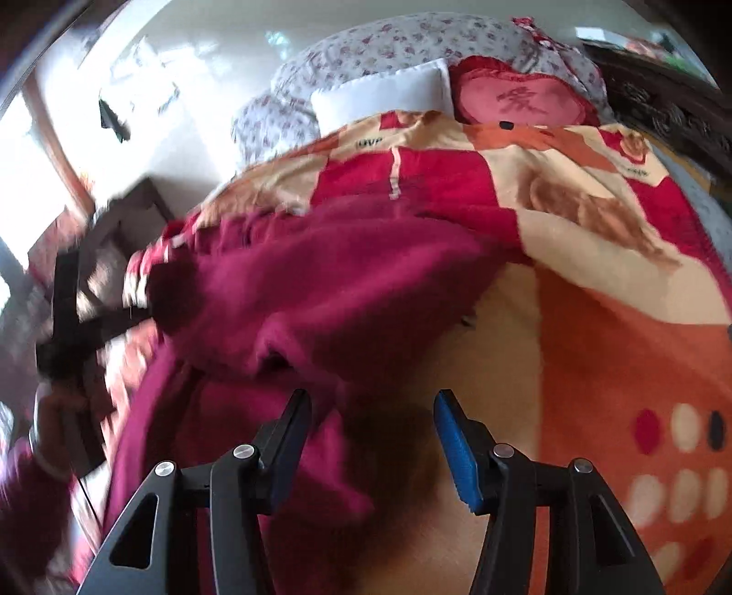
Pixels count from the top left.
> For this image, determine the depth of the blanket at pixel column 594, row 320. Roughly is fine.
0.15m.
> Which is more close to camera, point column 506, row 408 or point column 252, row 143?
Looks like point column 506, row 408.
> I want to know how far point column 164, row 174 is from the camera. Roughly is fine.
About 1.21m from the camera.
